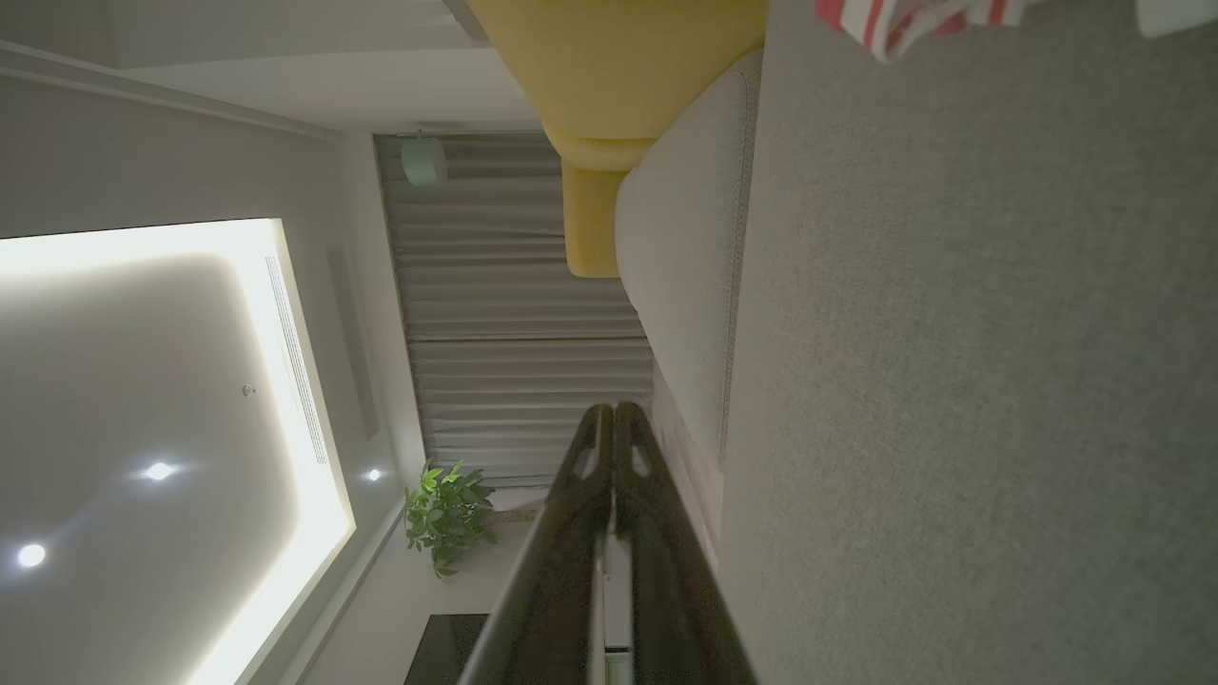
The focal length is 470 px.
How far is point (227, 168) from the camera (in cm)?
234.2
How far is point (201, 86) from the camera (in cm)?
184.7
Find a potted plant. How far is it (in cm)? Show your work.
Position in the image: (450, 505)
Endpoints: (448, 473), (452, 574)
Span in pixels = √((452 − 448)² + (574 − 473)²) = 101 px
True span ≈ 73.2 cm
Distance from the camera = focal length × true span ÷ span in pixels = 470 × 73.2 ÷ 101 = 340.6 cm
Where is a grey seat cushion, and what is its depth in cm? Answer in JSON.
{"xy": [687, 301], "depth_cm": 70.0}
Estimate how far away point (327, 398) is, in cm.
328.9
